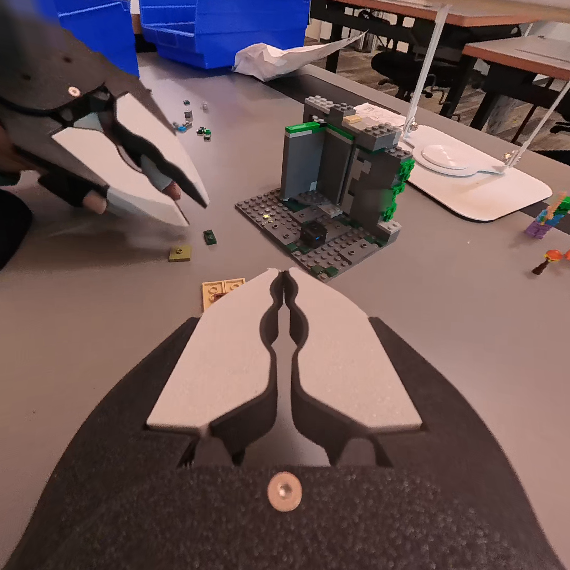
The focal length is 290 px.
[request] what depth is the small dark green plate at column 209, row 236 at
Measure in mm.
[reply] 249 mm
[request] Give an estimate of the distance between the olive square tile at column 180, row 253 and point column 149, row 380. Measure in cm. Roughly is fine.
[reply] 18 cm
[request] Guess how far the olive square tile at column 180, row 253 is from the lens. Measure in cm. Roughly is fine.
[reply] 24 cm
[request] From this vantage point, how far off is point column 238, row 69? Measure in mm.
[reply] 589 mm
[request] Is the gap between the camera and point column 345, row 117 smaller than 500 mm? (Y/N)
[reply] Y
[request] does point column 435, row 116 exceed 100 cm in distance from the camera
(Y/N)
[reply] N
